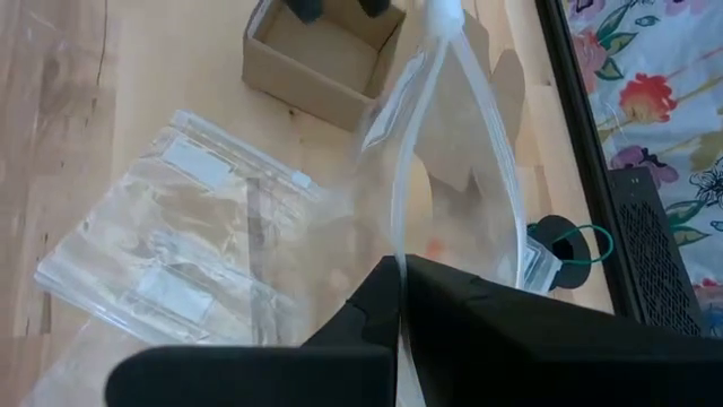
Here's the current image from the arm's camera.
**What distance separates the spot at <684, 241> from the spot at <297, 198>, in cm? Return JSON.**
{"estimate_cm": 115.6}

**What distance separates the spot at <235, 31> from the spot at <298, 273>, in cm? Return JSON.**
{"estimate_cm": 21.0}

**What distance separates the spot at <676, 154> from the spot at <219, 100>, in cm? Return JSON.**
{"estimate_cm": 121.5}

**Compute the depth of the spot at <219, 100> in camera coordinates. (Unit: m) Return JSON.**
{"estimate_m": 0.289}

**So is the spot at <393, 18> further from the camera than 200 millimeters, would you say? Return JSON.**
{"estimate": true}

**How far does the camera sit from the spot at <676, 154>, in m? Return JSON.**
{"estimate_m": 1.004}

